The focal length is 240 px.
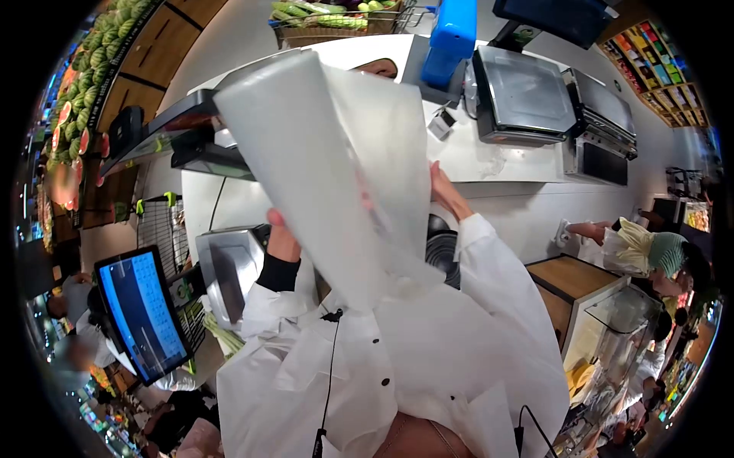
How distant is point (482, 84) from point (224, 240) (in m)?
0.947

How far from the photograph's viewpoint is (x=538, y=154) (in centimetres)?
69.7

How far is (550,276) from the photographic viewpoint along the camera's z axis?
1060mm

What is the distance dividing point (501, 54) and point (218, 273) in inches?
46.43

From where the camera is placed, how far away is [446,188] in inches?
20.26

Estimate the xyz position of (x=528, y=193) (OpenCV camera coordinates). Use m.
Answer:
(1.123, -0.300, 1.392)

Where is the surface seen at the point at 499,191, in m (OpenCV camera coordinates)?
(0.840, -0.293, 1.363)

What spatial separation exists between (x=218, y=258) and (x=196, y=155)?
1.324ft

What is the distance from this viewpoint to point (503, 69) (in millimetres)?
507

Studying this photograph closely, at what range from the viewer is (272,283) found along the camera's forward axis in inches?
14.30

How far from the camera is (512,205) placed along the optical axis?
4.708 ft

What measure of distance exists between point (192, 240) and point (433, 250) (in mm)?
1051

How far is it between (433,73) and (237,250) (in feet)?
2.697

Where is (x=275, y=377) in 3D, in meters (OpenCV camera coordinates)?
(-0.137, 0.204, 0.273)

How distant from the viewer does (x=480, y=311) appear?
345mm

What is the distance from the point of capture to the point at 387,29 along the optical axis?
75.7cm

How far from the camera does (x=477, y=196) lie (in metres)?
1.353

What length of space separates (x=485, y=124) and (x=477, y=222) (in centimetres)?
39.3
